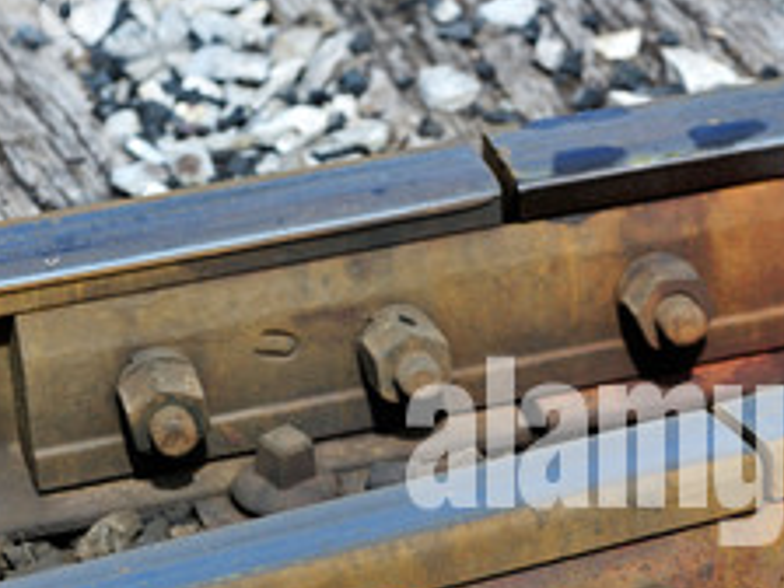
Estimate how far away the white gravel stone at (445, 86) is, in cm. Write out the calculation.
Edge pixels: (417, 86), (481, 87)
Physical size ≈ 14.0 cm
Size in the image = √((481 − 417)² + (87 − 86)²) = 64 px
Focal length ≈ 2630 px
Distance from the camera = focal length × physical size / size in the image = 2630 × 14.0 / 64 = 575.3 cm
